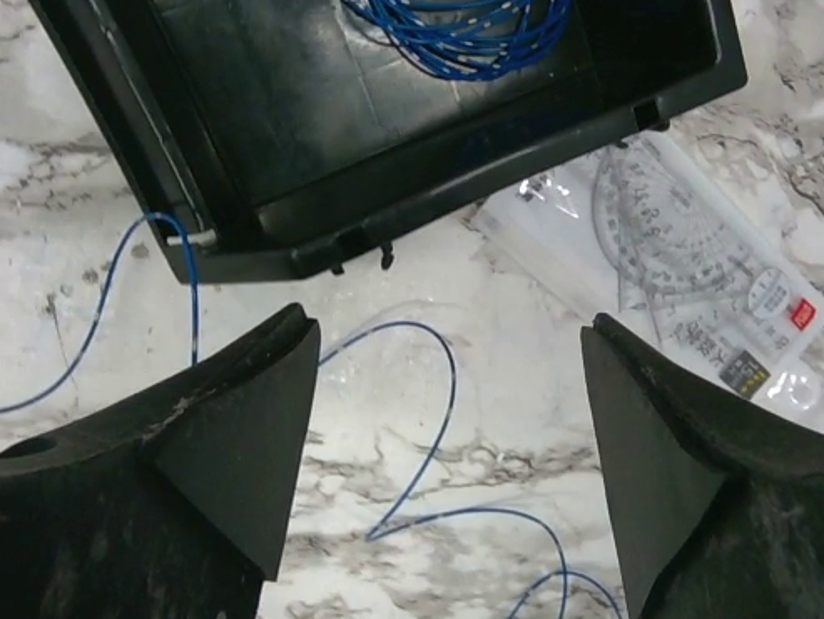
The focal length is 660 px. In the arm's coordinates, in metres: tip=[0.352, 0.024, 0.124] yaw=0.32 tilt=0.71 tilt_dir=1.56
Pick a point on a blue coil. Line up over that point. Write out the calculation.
Blue coil: at (498, 34)
Where the gripper would land: (386, 243)
Gap right in the picture ~ 0.043 m
Gap up in the picture ~ 0.075 m
Picture right, in the arm's axes = (cos(yaw), sin(yaw)) = (cos(0.32), sin(0.32)) = (0.949, 0.315)
Picture up, in the arm's axes = (-sin(yaw), cos(yaw)) = (-0.315, 0.949)
Move = gap right * picture right + gap up * picture up = 0.043 * (0.949, 0.315) + 0.075 * (-0.315, 0.949) = (0.017, 0.085) m
Goal = tip + move = (0.352, 0.024) + (0.017, 0.085) = (0.369, 0.109) m
Length of the move = sqrt(0.017**2 + 0.085**2) = 0.087 m
Already lined up (within 0.02 m)? 0.087 >= 0.02, so no
